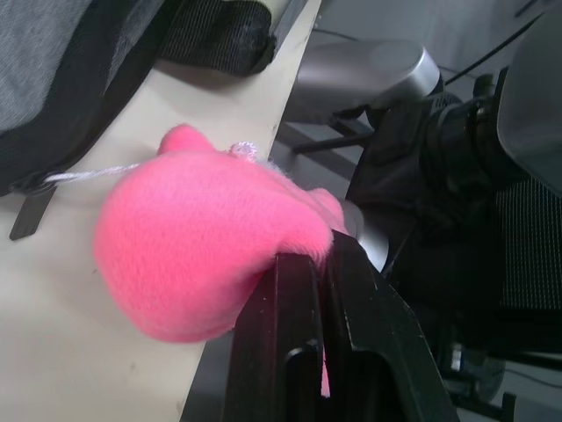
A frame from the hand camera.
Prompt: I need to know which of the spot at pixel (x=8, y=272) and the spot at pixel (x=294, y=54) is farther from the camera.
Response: the spot at pixel (x=294, y=54)

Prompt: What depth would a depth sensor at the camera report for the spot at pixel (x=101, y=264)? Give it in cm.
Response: approx. 7.3 cm

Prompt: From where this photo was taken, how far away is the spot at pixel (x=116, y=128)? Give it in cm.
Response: approx. 13.7 cm

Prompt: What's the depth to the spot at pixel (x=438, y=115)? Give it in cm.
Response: approx. 29.3 cm

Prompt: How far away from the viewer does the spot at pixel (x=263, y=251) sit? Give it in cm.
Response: approx. 7.4 cm

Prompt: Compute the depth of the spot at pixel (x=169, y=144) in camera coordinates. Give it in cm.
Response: approx. 9.5 cm

